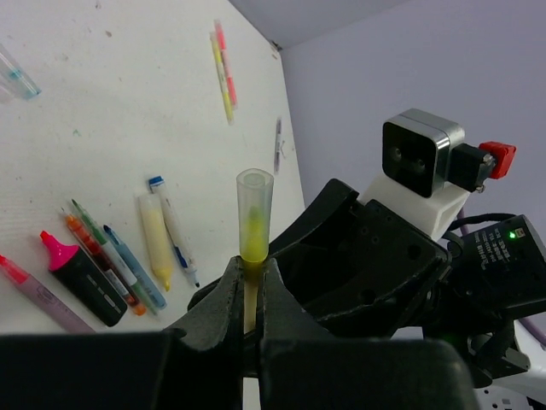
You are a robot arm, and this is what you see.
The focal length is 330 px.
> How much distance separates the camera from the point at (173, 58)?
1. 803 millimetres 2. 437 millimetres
2
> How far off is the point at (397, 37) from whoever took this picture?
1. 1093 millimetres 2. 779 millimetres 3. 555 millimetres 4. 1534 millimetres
2
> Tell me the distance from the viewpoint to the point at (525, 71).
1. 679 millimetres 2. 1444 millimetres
1
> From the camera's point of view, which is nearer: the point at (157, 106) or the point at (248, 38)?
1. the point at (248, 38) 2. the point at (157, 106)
2
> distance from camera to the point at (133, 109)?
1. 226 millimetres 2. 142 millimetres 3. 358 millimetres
3
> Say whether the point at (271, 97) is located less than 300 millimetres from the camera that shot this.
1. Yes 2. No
2
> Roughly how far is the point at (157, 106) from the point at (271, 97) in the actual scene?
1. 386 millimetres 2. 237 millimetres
1
